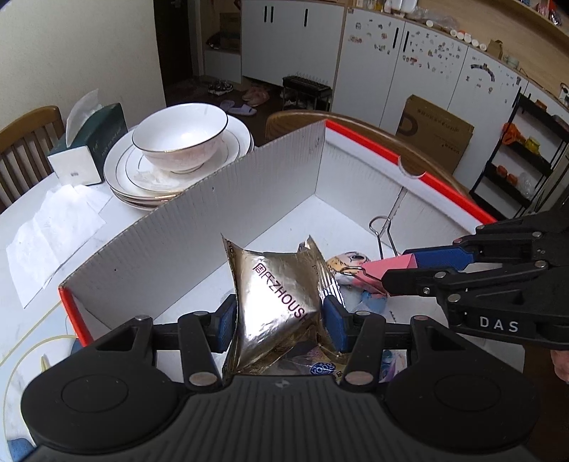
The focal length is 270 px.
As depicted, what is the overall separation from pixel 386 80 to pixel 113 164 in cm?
171.0

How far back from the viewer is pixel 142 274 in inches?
7.15

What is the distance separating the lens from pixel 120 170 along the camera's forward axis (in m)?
0.292

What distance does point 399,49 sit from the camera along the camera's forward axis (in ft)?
4.014

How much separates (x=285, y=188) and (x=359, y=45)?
1.711 metres

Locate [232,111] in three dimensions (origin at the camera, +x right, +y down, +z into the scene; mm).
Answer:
(-407, -1032, 2001)

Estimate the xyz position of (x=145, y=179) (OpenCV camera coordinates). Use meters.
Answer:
(-0.166, -0.071, 0.292)

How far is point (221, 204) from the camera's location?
21.4cm

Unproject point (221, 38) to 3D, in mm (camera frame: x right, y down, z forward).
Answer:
(-597, -1957, 2048)

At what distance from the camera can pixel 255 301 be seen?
139 millimetres

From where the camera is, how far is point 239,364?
0.415 feet

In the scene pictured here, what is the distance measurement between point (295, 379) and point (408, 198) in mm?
228

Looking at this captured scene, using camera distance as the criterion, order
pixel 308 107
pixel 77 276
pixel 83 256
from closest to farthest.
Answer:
1. pixel 77 276
2. pixel 83 256
3. pixel 308 107

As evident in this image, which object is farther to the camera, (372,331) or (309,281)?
(309,281)

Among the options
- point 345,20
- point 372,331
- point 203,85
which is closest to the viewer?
point 372,331

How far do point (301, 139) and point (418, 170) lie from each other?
24.4cm

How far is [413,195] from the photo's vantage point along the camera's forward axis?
233 mm

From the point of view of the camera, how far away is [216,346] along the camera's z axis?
3.89 inches

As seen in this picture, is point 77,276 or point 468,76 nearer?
point 77,276

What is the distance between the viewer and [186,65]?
2391mm

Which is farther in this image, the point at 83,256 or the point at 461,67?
the point at 461,67

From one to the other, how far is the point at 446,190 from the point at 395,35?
5.366ft

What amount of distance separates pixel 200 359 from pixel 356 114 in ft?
6.516
